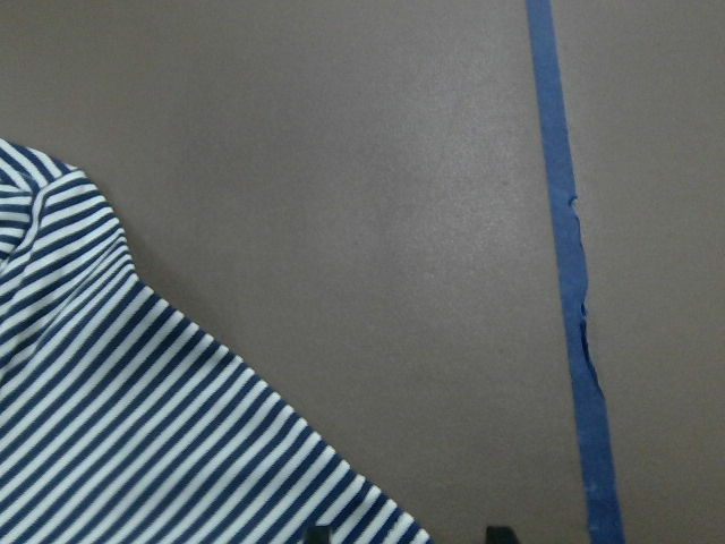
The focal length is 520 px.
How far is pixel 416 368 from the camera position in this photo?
175 mm

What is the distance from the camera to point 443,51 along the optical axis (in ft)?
0.705

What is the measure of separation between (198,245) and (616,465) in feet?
0.523

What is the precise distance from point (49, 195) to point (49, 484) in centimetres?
10.2

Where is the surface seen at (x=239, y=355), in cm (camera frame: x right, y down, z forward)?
(-4.3, 2.9, 18.0)

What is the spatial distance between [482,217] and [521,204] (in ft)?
0.050

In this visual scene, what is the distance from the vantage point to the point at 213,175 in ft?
0.666

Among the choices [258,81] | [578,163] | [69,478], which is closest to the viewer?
[69,478]

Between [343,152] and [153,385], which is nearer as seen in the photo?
[153,385]

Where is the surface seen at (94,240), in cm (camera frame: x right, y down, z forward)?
(-10.0, -1.1, 19.4)

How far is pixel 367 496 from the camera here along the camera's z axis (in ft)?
0.535

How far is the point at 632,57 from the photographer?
0.685ft

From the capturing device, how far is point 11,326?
7.09 inches

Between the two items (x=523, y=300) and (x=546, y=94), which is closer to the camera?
(x=523, y=300)

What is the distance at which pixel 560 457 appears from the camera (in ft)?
0.538

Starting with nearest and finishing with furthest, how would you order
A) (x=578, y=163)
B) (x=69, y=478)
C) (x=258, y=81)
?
(x=69, y=478) < (x=578, y=163) < (x=258, y=81)

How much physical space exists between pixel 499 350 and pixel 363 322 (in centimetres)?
4.7

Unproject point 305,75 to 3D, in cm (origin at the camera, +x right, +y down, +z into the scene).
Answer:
(-2.4, -8.0, 21.5)

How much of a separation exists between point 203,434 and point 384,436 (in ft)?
0.195

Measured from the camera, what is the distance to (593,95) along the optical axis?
0.670 feet

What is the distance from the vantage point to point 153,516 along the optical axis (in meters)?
0.165

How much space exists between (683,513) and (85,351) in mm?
198

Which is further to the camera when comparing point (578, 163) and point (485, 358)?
point (578, 163)
